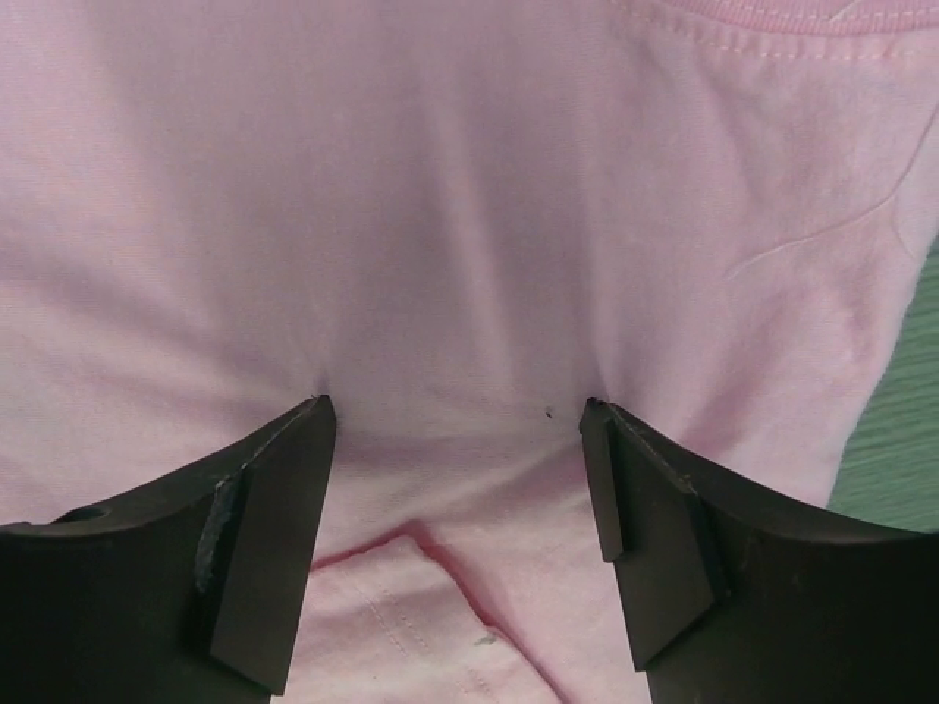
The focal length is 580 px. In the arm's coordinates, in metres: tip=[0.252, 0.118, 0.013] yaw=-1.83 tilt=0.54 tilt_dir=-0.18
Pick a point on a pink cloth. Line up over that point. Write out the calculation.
Pink cloth: pixel (464, 219)
Where the gripper would land: (462, 411)
Offset right in the picture: about 0.000 m
Offset up in the picture: about 0.051 m
Picture right, in the arm's axes = (cos(yaw), sin(yaw)) = (cos(-1.83), sin(-1.83)) = (-0.256, -0.967)
Picture up, in the arm's axes = (-sin(yaw), cos(yaw)) = (0.967, -0.256)
Move = offset right * picture right + offset up * picture up = 0.000 * (-0.256, -0.967) + 0.051 * (0.967, -0.256) = (0.049, -0.013) m
New position = tip + move = (0.252, 0.118) + (0.049, -0.013) = (0.301, 0.105) m
Length of the move = sqrt(0.049^2 + (-0.013)^2) = 0.051 m
Lined up before the move (within 0.02 m)? 0.051 >= 0.02, so no
